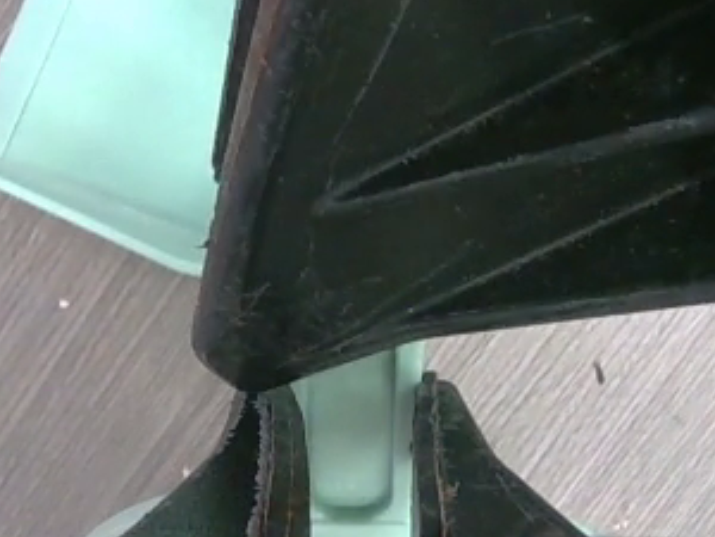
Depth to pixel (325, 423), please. In camera coordinates, pixel (325, 423) has a depth of 0.149 m.
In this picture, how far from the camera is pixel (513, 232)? The distance between the lens and pixel (513, 232) is 0.107 m.
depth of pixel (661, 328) The distance between the lens and pixel (661, 328) is 0.322 m.
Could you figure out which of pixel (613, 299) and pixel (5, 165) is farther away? Of pixel (613, 299) and pixel (5, 165), the camera is farther from pixel (5, 165).
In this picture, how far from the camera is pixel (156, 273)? The range from the camera to pixel (156, 273) is 0.327 m.
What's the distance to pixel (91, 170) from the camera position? From the viewpoint of this photo, pixel (91, 170) is 0.324 m away.
